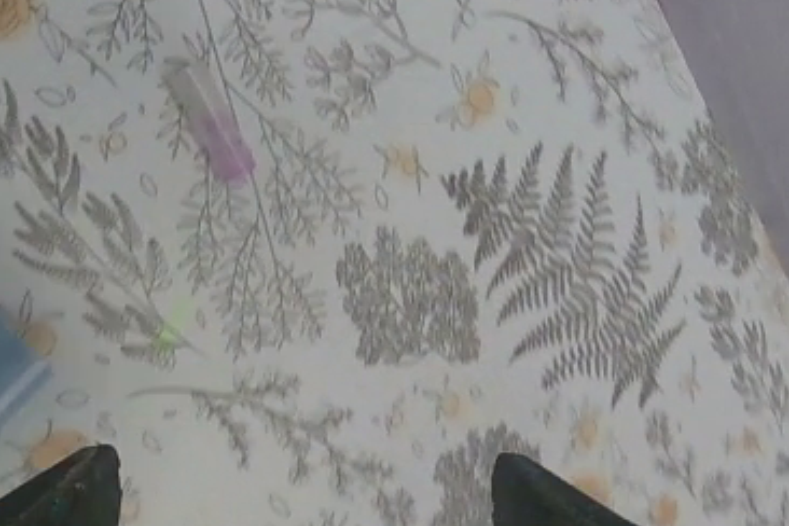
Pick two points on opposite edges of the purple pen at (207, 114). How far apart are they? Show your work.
True size ≈ 4.3 cm
Edge pixels: (181, 62), (241, 181)
Size in the image = √((241 − 181)² + (181 − 62)²) = 133 px
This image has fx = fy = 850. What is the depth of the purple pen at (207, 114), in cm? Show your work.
Distance = focal length × true size / size in the image = 850 × 4.3 / 133 = 27.5 cm
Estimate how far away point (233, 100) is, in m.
0.285
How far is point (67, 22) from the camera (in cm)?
25.8
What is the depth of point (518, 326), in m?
0.357
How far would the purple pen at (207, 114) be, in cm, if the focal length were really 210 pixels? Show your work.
Distance = focal length × true size / size in the image = 210 × 4.3 / 133 = 6.8 cm
